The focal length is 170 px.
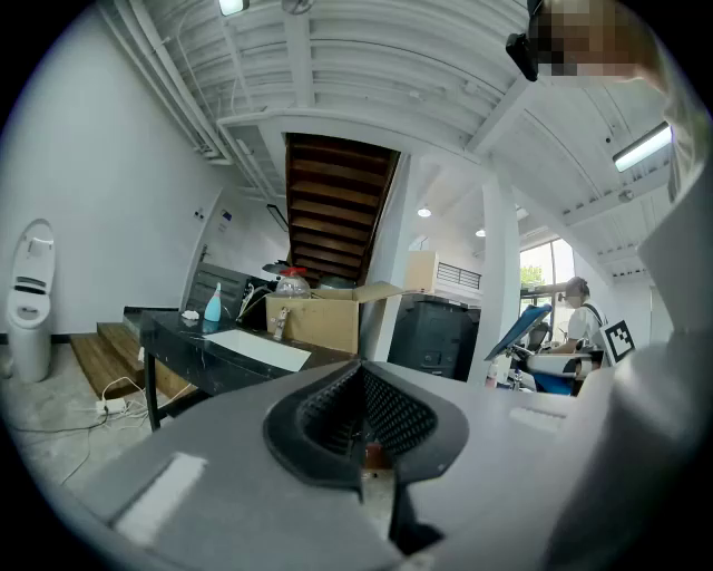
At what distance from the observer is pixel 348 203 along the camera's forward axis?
6.787 ft

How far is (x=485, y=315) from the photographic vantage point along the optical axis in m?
1.188

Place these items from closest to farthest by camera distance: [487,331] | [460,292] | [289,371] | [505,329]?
[289,371], [505,329], [487,331], [460,292]

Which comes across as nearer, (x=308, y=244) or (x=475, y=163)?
(x=475, y=163)

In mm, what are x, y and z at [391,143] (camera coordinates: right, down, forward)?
(306, -1303, 1291)

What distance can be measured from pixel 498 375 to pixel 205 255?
3606 millimetres

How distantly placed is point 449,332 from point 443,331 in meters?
0.061

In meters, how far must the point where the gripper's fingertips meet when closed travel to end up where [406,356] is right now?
1.249

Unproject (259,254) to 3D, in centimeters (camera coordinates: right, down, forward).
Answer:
(-228.8, -64.5, 351.3)

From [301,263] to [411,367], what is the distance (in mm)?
2407

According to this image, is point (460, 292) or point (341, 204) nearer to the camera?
point (341, 204)

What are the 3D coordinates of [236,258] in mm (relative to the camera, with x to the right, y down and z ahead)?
(-2408, -488, 2887)

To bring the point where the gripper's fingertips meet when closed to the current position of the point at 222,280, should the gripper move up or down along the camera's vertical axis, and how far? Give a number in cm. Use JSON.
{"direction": "up", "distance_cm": 7.0}

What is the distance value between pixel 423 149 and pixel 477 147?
520 millimetres

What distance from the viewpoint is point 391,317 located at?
115.9cm

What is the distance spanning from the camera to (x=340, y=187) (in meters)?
1.947

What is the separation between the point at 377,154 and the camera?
1564 mm

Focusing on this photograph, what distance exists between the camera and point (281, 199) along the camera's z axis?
2.660 meters

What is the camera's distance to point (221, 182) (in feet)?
6.450

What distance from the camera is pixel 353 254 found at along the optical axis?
2.640 metres

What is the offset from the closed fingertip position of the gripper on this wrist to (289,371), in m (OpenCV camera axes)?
(-0.235, 0.238, 0.379)

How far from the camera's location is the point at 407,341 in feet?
4.047

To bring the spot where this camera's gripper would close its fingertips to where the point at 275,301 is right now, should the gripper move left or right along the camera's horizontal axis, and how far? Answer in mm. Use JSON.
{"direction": "left", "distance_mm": 482}

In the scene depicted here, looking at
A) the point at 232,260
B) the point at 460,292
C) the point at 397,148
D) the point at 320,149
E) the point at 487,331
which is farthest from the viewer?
the point at 460,292

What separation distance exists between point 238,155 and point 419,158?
2.100 m

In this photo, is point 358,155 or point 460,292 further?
point 460,292

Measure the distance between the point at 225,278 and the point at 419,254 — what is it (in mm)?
2577
